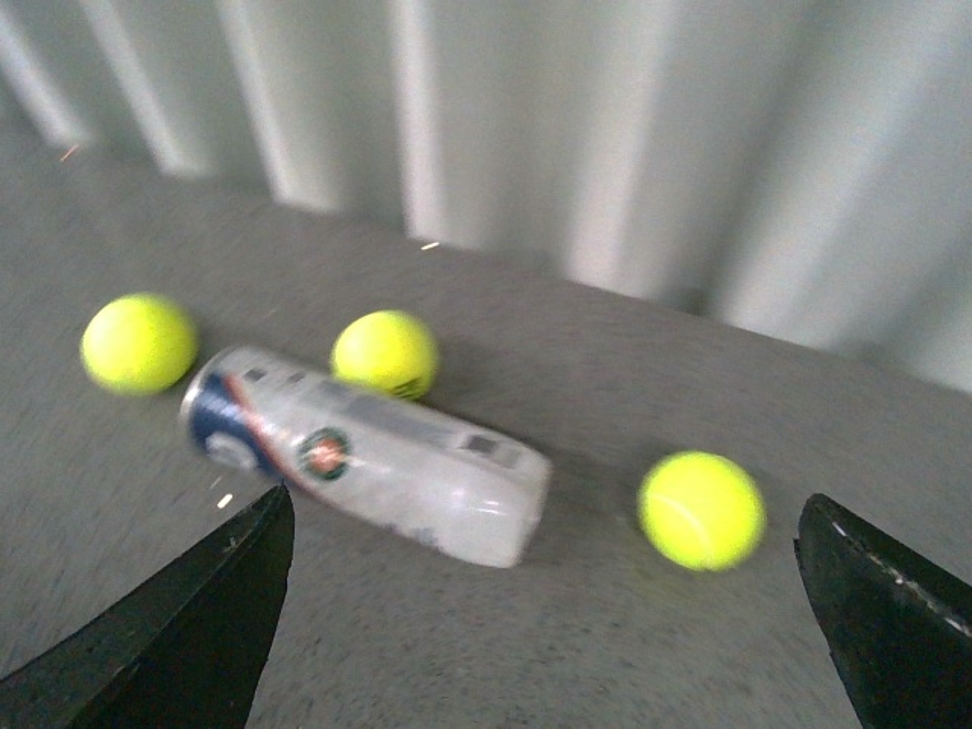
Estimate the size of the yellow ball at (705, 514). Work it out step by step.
True span: about 7.1 cm
Edges: (656, 465), (747, 555)
Span in pixels = sqrt((747 - 656)^2 + (555 - 465)^2) = 128 px
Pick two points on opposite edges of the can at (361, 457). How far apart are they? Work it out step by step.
True span: about 7.2 cm
Edges: (342, 510), (385, 396)
Span in pixels = sqrt((385 - 342)^2 + (510 - 396)^2) = 122 px
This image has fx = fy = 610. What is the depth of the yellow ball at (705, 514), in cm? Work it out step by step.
Distance from the camera = focal length * true span / span in pixels = 610 * 7.1 / 128 = 33.8 cm
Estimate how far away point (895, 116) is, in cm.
34.8
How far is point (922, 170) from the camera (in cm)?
37.3
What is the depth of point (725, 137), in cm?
42.3
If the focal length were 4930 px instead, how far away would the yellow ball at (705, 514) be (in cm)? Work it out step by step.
Distance from the camera = focal length * true span / span in pixels = 4930 * 7.1 / 128 = 273.5 cm
